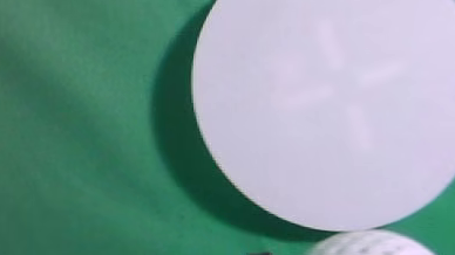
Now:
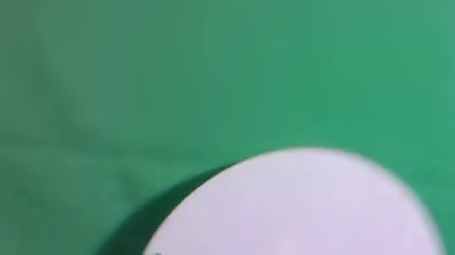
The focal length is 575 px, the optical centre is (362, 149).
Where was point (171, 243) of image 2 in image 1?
[219, 30]
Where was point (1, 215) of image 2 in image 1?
[79, 31]
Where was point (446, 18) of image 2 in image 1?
out of view
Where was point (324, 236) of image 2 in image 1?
[354, 17]
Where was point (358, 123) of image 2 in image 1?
out of view
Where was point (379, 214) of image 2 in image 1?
out of view
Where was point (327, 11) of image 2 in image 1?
out of view
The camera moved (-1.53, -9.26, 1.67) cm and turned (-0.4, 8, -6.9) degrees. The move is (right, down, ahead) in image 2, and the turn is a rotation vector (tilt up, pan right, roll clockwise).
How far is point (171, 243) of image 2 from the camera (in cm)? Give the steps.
In image 1: (219, 30)
Lens distortion: small
Corrected for the turn = (219, 30) rotated by (0.4, -8, 6.9) degrees = (147, -2)
Shift in y = -2 - 243 = -245 px
Pixels from centre = -2 - 149 = -151 px
Depth = (focal length · move down - pixels from centre · move ahead) / shift = (575 · (-9.26) - (-151) · 1.67) / (-245) = (-5324.5 - (-252.17)) / (-245) = -5072.33 / (-245) = 20.7 cm
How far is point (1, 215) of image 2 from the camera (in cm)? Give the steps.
In image 1: (79, 31)
Lens distortion: too large to triangulate
Depth by eye ≈ 21.2 cm
